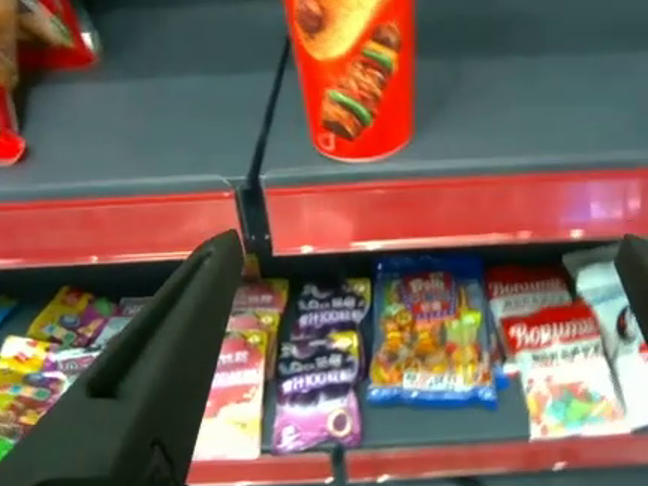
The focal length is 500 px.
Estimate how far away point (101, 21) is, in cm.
45.5
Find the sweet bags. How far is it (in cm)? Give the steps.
Position in the image: (427, 331)
Opposite edges: (374, 331), (488, 331)
Size in the image = 488 - 374 = 114 px
Physical size ~ 15.0 cm
Depth = focal length * physical size / size in the image = 500 * 15.0 / 114 = 65.8 cm
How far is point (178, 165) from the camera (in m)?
0.295
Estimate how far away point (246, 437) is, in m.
0.593
